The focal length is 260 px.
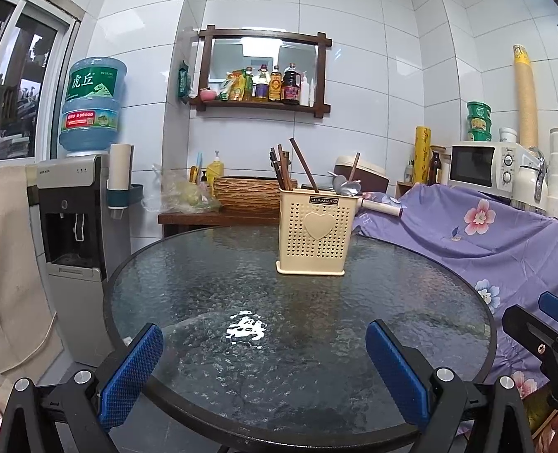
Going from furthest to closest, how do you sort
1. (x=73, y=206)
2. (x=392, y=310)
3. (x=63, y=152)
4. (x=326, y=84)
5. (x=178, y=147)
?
(x=326, y=84), (x=178, y=147), (x=63, y=152), (x=73, y=206), (x=392, y=310)

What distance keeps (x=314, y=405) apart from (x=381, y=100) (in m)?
1.654

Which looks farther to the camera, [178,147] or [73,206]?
[178,147]

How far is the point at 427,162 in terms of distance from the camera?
1289 mm

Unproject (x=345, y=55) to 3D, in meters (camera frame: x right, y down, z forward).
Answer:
(0.427, -1.081, 1.292)

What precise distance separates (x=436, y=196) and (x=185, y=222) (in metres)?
1.178

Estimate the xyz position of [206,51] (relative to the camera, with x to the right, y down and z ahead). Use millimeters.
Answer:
(-399, -1040, 1181)

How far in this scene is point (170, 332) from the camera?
269 millimetres

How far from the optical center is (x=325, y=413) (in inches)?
6.96

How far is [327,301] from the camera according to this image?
0.384 m

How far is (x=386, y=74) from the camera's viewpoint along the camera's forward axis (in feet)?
4.385

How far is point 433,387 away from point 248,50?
5.363 feet

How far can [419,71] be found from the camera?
1.339 meters

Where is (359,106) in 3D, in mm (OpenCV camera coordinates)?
(496, -745, 1379)

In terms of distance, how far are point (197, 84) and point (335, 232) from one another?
50.01 inches

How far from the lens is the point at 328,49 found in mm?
1276

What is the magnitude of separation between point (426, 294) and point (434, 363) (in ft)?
0.703

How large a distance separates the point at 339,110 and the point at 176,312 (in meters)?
1.428

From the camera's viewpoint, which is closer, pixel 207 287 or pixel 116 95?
pixel 207 287

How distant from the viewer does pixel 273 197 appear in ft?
3.394

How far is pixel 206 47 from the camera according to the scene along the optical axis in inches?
46.22

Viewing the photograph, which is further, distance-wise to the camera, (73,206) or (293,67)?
(293,67)

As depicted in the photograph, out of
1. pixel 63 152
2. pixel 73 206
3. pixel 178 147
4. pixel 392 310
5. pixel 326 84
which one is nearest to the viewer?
pixel 392 310
